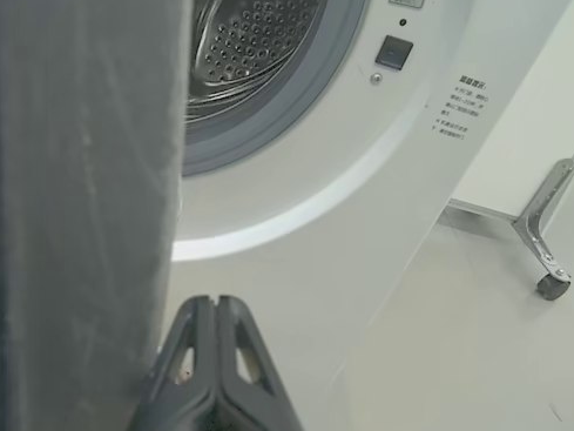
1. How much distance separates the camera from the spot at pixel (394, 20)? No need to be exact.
17 inches
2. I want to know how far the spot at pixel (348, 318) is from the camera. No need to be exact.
23 inches
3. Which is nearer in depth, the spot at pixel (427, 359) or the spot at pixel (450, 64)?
the spot at pixel (450, 64)
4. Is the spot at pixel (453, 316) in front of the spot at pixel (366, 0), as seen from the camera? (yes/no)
no
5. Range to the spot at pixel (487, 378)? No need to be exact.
38 inches
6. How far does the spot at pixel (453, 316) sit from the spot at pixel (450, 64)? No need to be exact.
28 inches
